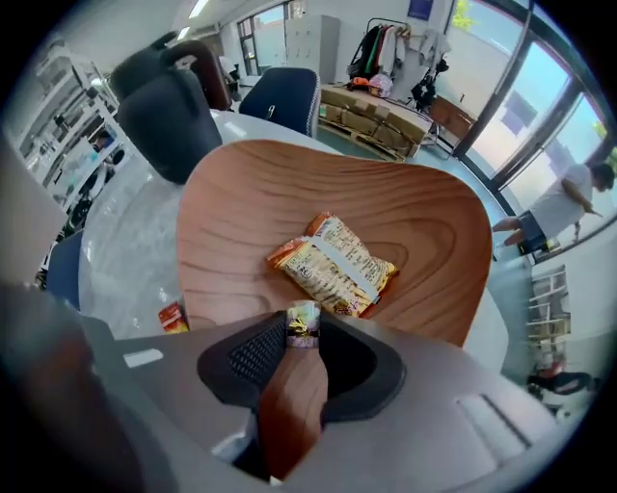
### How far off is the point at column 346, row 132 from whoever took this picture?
134.7 cm.

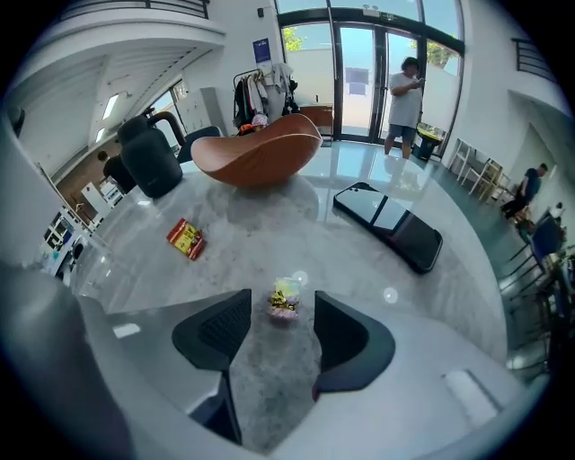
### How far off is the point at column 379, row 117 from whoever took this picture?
185.8 cm.

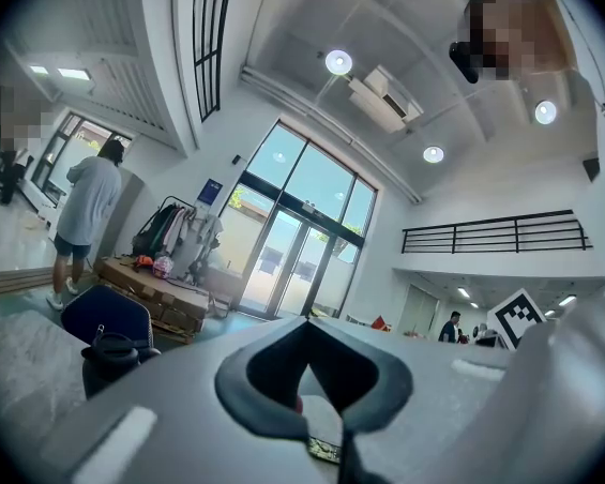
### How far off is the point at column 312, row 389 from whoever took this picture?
122.2 cm.

